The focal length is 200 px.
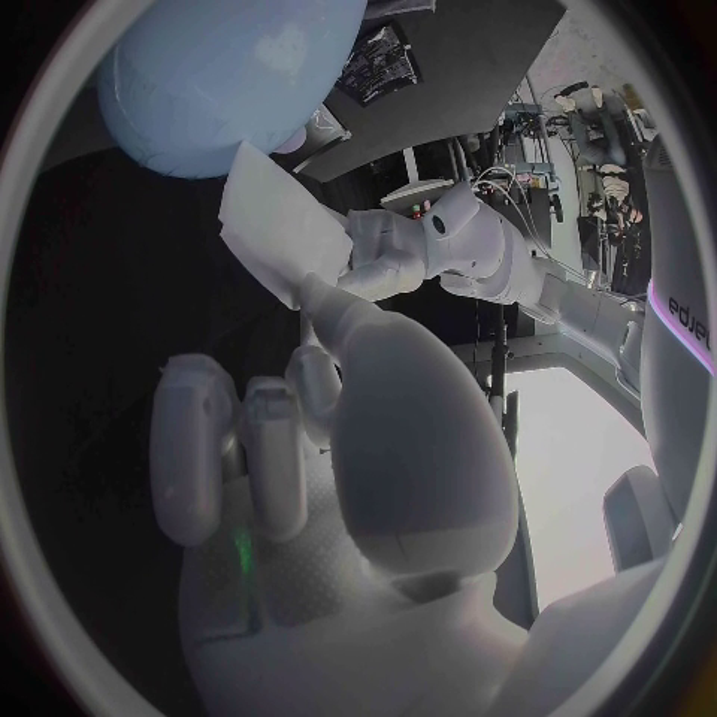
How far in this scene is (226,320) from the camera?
605mm

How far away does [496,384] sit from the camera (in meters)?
0.530

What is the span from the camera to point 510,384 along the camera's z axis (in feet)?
6.263

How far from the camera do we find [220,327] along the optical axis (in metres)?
0.584

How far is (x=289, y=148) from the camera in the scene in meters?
0.327

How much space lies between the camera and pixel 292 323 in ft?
2.995

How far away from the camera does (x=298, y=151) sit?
37.1cm

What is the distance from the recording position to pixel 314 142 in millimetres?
357

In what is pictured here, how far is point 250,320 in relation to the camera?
69.7cm
